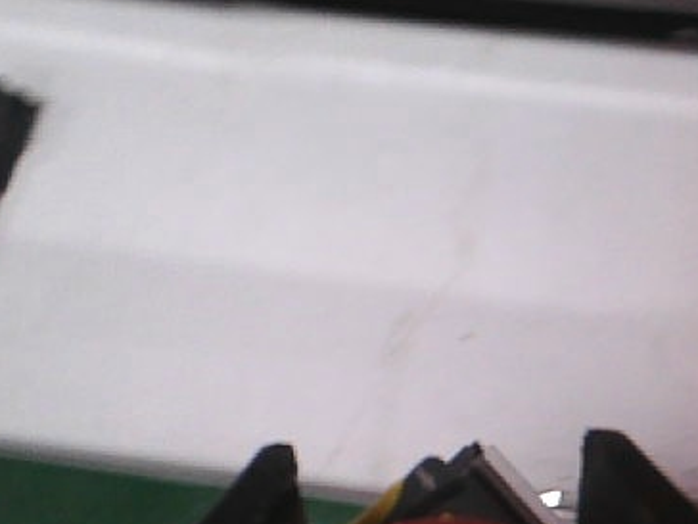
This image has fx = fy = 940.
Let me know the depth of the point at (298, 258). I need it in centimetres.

about 36.0 cm

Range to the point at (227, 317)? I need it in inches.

about 14.1 in

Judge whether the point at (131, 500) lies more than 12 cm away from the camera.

yep

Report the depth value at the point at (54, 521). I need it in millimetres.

about 282 mm

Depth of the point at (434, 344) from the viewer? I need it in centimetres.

about 34.1 cm

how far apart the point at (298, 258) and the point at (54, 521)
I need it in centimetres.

about 12.6 cm

